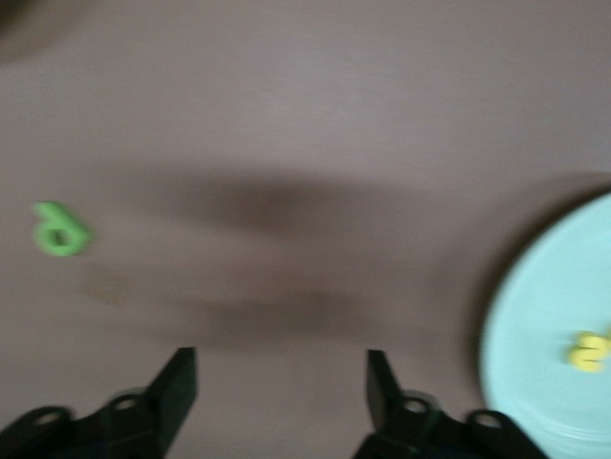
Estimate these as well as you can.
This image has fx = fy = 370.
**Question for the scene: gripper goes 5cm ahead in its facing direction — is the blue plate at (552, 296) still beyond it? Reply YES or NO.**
YES

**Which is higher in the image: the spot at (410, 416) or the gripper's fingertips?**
The gripper's fingertips

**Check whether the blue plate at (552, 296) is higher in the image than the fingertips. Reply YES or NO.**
YES

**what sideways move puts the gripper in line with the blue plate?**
Right: 16.5cm

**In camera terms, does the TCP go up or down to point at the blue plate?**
Up

